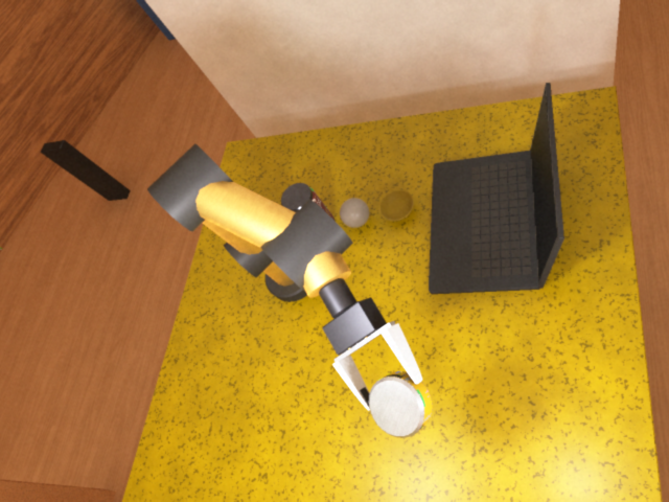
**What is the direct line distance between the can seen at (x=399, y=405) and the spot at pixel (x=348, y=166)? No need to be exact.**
Somewhere around 28 inches.

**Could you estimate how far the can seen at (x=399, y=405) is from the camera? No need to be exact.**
Estimated at 28 inches.

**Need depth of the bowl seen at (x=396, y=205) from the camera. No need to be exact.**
It's 46 inches away.

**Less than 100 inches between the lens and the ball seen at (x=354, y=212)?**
Yes

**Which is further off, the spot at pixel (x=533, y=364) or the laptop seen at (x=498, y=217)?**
Looks like the laptop seen at (x=498, y=217).

